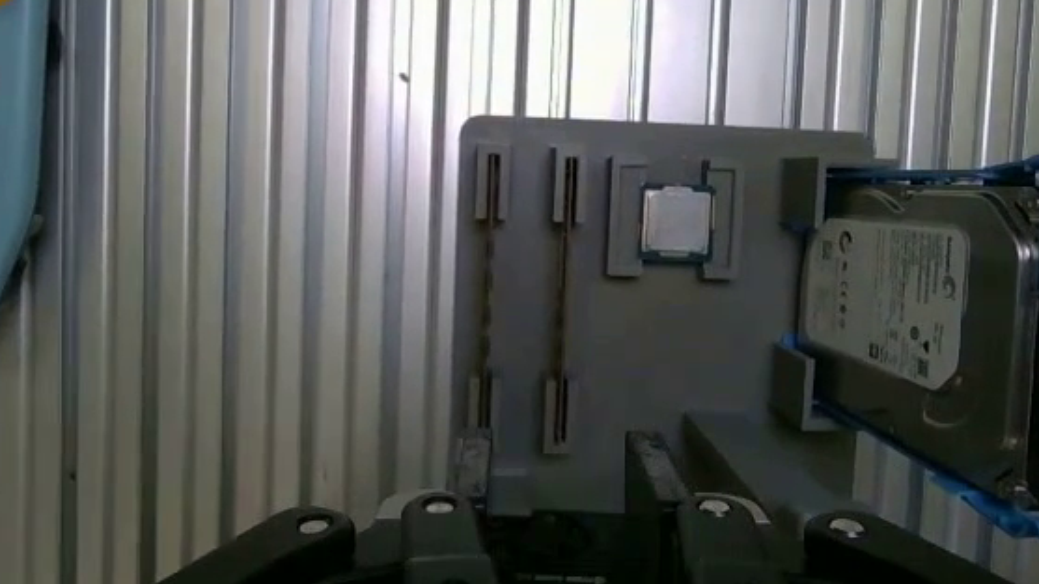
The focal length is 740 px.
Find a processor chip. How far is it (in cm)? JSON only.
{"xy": [672, 224], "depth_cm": 35.2}
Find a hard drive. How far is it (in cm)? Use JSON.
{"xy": [926, 329], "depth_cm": 26.6}
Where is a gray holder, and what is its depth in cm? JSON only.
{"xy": [655, 383], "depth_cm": 36.7}
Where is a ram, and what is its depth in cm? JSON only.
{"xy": [558, 308], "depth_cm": 36.3}
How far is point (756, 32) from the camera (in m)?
0.37
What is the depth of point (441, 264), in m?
0.37
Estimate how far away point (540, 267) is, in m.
0.36
